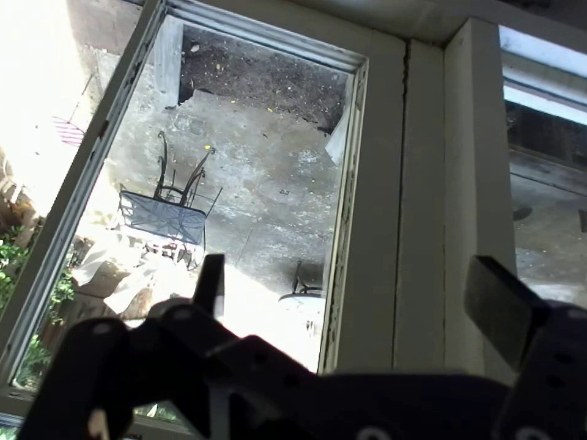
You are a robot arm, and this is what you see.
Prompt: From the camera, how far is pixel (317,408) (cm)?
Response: 7.5 centimeters.

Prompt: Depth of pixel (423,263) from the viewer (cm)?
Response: 42.2 centimeters.

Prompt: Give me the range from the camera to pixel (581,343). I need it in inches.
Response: 4.0 inches.

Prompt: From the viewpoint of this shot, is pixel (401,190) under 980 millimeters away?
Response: Yes.

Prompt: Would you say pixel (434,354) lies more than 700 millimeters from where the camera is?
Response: No.

